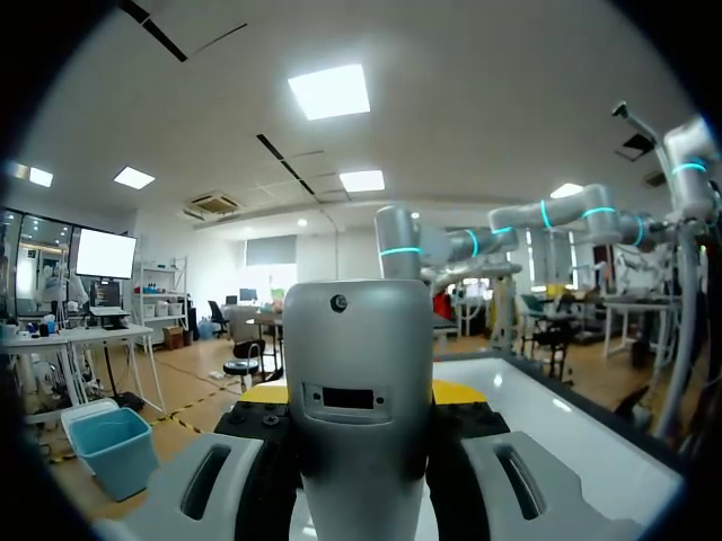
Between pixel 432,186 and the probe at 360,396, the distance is 3.9 m.
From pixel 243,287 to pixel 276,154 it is 3.7 m.
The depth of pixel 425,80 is 1.4 m.
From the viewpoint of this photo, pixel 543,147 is 2.0 m away.
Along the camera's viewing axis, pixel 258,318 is 2.1 m out.
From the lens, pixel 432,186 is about 3.5 m away.
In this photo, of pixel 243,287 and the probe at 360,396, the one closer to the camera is the probe at 360,396.
